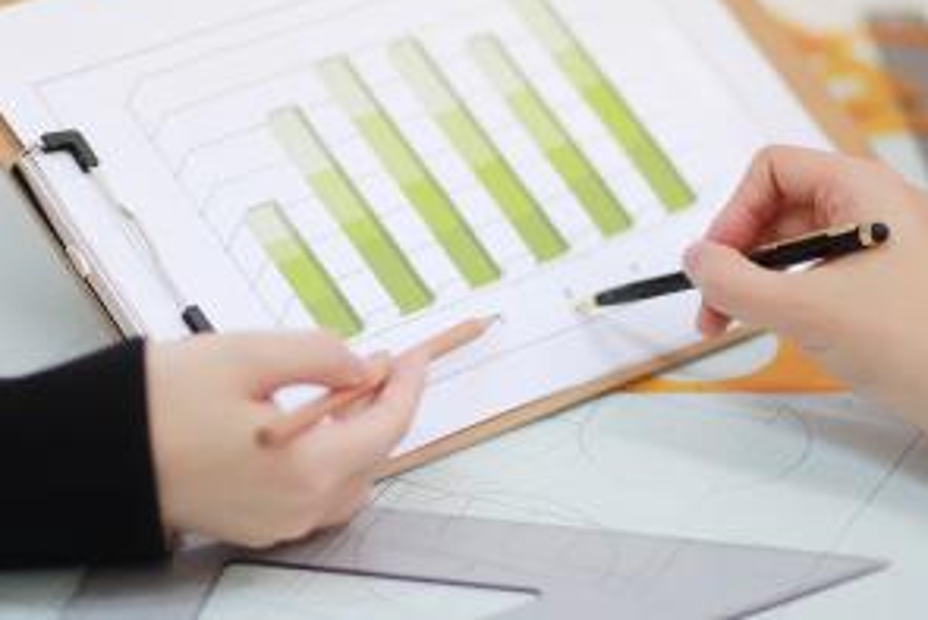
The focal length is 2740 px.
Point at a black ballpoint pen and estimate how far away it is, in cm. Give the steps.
Position in the image: (759, 256)
Edge pixels: (580, 306), (885, 228)
Span in pixels = √((885 - 580)² + (306 - 228)²) = 315 px
True span ≈ 10.3 cm
Depth = focal length · true span / span in pixels = 2740 · 10.3 / 315 = 89.6 cm
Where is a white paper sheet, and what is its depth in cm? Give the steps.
Position in the image: (353, 1)
Edge pixels: (1, 108), (819, 133)
Span in pixels = √((819 - 1)² + (133 - 108)²) = 818 px
True span ≈ 29.0 cm
Depth = focal length · true span / span in pixels = 2740 · 29.0 / 818 = 97.1 cm
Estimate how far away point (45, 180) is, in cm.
89.8
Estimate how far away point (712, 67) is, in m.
1.016
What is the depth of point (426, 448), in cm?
90.0
